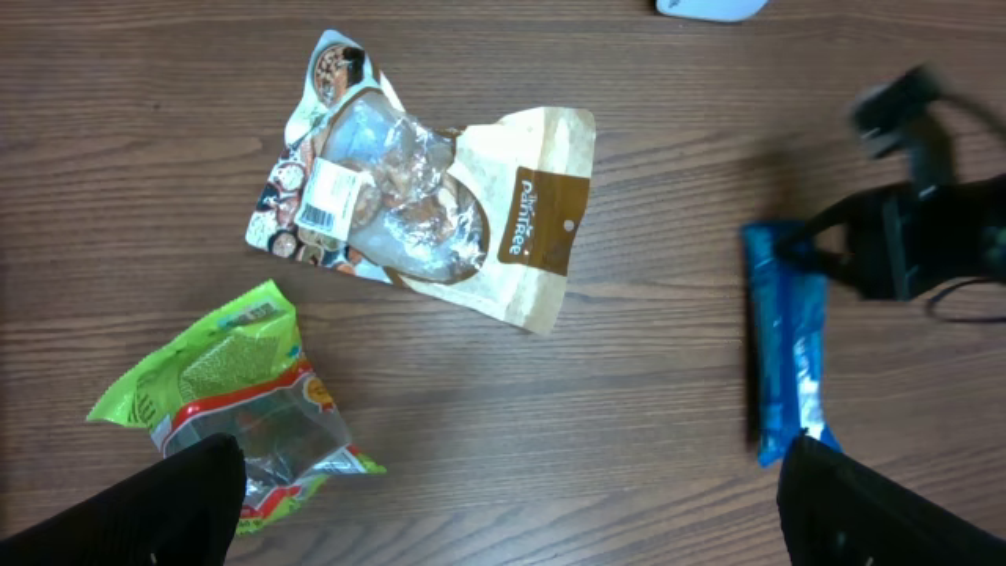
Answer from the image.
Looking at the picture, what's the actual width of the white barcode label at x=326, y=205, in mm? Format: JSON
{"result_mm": 35}
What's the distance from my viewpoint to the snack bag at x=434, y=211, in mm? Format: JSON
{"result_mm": 355}
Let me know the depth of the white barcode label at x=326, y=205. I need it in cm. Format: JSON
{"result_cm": 34.2}
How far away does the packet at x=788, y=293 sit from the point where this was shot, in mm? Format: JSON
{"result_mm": 391}
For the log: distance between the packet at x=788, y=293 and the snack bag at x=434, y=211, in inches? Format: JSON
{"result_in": 10.8}
